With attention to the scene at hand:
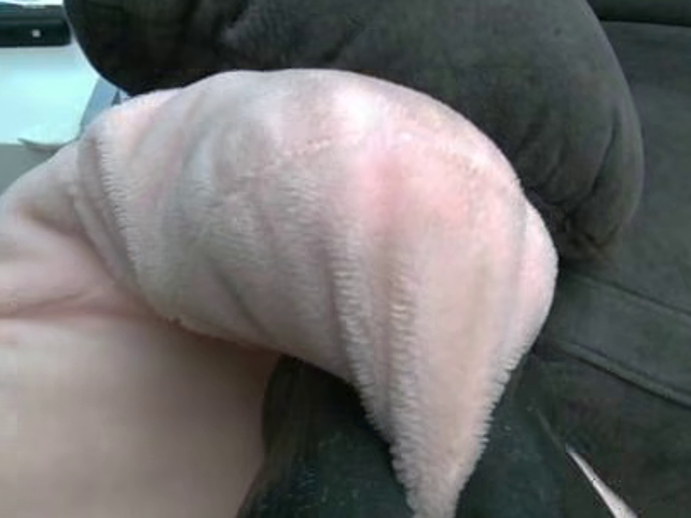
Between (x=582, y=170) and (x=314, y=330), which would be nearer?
(x=314, y=330)

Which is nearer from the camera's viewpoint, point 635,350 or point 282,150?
point 282,150

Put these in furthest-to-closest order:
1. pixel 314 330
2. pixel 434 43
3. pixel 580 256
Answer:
1. pixel 580 256
2. pixel 434 43
3. pixel 314 330

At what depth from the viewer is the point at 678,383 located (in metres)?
0.346

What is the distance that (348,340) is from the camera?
6.2cm

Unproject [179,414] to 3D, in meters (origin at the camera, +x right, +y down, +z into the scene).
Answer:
(-0.026, 0.024, 0.105)

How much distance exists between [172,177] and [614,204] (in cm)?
25.0

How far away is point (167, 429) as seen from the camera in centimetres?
10.5

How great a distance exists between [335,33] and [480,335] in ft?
0.691

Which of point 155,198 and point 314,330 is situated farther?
point 155,198

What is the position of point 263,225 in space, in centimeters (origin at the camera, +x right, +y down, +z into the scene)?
(-0.8, -0.3, 6.7)

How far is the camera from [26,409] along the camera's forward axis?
4.17 inches

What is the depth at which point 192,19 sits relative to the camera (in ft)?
0.841

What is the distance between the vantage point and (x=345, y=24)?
25.3cm

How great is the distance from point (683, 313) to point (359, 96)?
0.324 m

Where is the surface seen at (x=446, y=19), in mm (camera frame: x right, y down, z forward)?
(37, -86, 258)

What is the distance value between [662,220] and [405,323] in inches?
13.85

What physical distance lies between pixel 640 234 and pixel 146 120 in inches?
12.51

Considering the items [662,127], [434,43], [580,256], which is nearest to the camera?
[434,43]

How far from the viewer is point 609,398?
35.1cm

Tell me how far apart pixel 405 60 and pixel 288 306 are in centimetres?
20.6

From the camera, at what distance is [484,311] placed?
0.063 m

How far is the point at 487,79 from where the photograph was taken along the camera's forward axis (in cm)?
26.1
